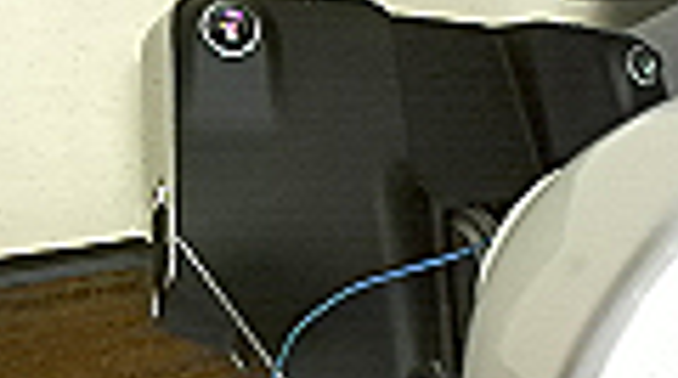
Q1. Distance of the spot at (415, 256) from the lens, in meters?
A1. Looks like 0.462 m.

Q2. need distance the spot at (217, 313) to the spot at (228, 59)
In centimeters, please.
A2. My estimate is 22.8 cm.

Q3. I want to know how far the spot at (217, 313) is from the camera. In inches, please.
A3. The spot at (217, 313) sits about 17.2 in away.

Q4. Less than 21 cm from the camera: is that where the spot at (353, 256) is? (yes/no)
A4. No.

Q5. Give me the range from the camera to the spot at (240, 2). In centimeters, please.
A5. I'd say 48.4 cm.

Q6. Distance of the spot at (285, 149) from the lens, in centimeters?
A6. Looks like 47.7 cm.

